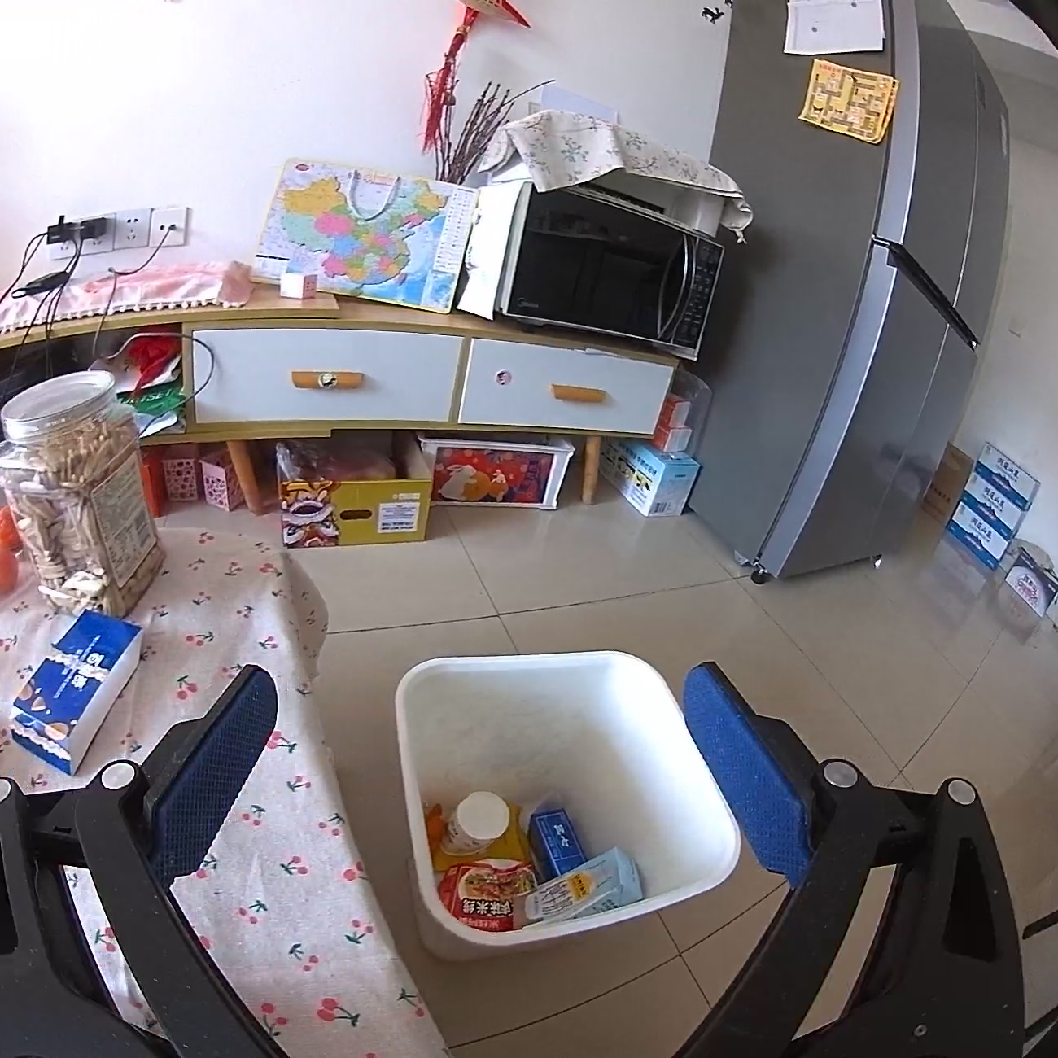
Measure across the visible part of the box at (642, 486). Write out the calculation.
Actual size ~ 15.9 cm
Opposite edges: (635, 507), (655, 448)
Size in the image = sqrt((655 - 635)**2 + (507 - 448)**2) = 62 px
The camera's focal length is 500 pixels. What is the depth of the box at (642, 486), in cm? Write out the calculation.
Distance = focal length * actual size / size in the image = 500 * 15.9 / 62 = 128.2 cm
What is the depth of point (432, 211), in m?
0.87
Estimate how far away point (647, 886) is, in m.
0.35
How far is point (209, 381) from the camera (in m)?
0.73
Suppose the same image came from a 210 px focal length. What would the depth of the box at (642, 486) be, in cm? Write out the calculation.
Distance = focal length * actual size / size in the image = 210 * 15.9 / 62 = 53.9 cm
